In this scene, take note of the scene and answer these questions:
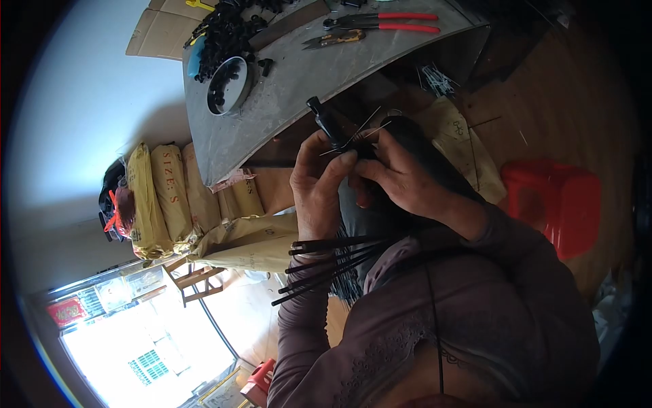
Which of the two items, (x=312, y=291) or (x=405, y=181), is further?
(x=312, y=291)

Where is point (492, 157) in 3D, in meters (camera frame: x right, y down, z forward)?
(0.844, -0.233, 0.818)

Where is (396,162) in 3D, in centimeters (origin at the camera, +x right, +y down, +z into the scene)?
(7.5, -4.4, 22.1)

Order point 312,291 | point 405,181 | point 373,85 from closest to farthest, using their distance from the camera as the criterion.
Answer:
point 405,181, point 312,291, point 373,85

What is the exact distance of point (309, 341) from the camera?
0.275 metres

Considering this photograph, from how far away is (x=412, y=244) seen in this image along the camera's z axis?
14.57 inches

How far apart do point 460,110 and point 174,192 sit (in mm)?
1588

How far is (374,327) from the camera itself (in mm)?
218

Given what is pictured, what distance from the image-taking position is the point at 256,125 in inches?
14.81

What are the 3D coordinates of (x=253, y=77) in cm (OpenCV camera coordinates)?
(-16.2, -26.5, 36.7)

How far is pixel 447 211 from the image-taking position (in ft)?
0.698

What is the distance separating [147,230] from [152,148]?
663mm

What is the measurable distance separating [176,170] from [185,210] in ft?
0.863

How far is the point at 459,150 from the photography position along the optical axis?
88.1 cm

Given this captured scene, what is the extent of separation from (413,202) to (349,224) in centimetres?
29.9

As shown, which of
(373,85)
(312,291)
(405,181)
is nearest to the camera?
(405,181)

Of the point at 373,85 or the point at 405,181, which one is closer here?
the point at 405,181

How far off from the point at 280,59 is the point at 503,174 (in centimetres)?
108.7

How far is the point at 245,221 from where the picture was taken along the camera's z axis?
109.6 centimetres

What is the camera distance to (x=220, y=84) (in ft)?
1.328

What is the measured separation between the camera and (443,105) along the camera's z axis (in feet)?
2.867

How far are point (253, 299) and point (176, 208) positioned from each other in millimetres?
1299
